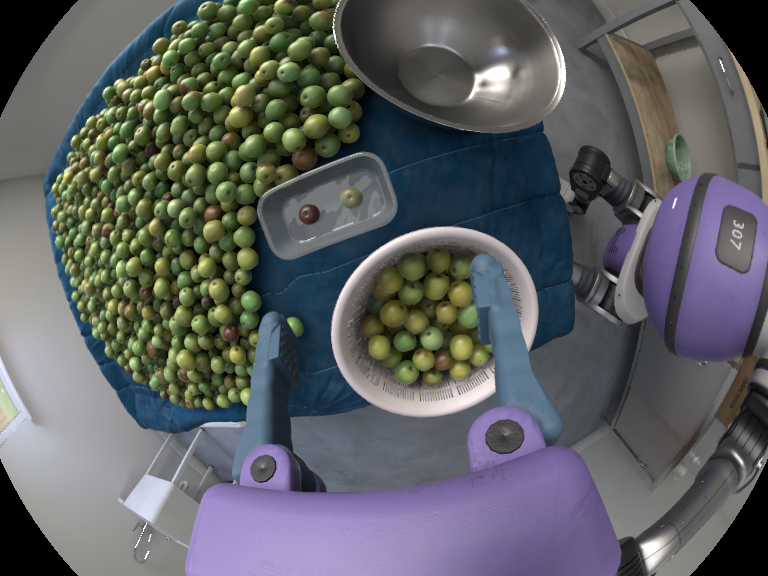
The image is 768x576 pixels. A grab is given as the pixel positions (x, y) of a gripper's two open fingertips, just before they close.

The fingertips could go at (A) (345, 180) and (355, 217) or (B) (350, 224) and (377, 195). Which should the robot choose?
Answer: A

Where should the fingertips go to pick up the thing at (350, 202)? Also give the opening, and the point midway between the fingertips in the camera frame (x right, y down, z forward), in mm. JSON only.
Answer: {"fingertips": [[348, 215], [357, 180]], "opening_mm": 48, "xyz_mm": [-41, -119, 318]}

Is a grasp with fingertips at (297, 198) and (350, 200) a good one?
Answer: No

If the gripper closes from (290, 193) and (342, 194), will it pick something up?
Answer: No

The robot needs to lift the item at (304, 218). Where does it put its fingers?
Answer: [[310, 197], [315, 231]]

